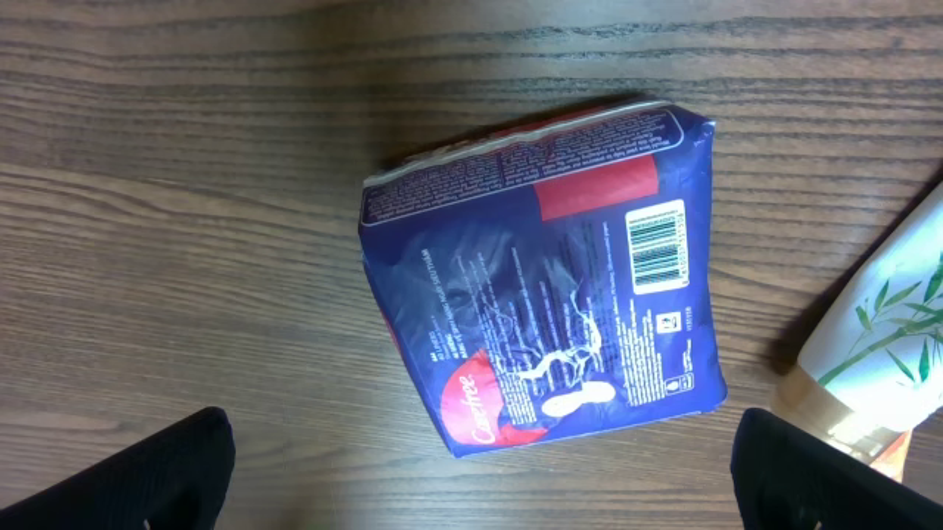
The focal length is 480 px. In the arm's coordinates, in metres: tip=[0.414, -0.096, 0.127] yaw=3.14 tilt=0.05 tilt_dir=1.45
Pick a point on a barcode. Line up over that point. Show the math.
Barcode: at (656, 228)
Where the gripper would land: (472, 260)
Error right in the picture: about 0.059 m
Error up in the picture: about 0.012 m
Picture right, in the arm's axes = (cos(yaw), sin(yaw)) = (cos(3.14), sin(3.14)) = (-1.000, 0.002)
Picture up, in the arm's axes = (-sin(yaw), cos(yaw)) = (-0.002, -1.000)
Move = error right * picture right + error up * picture up = 0.059 * (-1.000, 0.002) + 0.012 * (-0.002, -1.000) = (-0.059, -0.012) m
Goal = tip + move = (0.414, -0.096) + (-0.059, -0.012) = (0.355, -0.108) m
Distance to move = sqrt((-0.059)^2 + (-0.012)^2) = 0.060 m
Lined up before the move (within 0.02 m)? 0.060 >= 0.02, so no
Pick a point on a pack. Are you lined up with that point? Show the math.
Pack: at (535, 228)
Where the gripper would land: (472, 260)
Error right in the picture: about 0.020 m
Error up in the picture: about 0.012 m
Picture right, in the arm's axes = (cos(yaw), sin(yaw)) = (cos(3.14), sin(3.14)) = (-1.000, 0.002)
Picture up, in the arm's axes = (-sin(yaw), cos(yaw)) = (-0.002, -1.000)
Move = error right * picture right + error up * picture up = 0.020 * (-1.000, 0.002) + 0.012 * (-0.002, -1.000) = (-0.020, -0.012) m
Goal = tip + move = (0.414, -0.096) + (-0.020, -0.012) = (0.394, -0.108) m
Distance to move = sqrt((-0.020)^2 + (-0.012)^2) = 0.023 m
Lined up (within 0.02 m)? 0.023 >= 0.02, so no
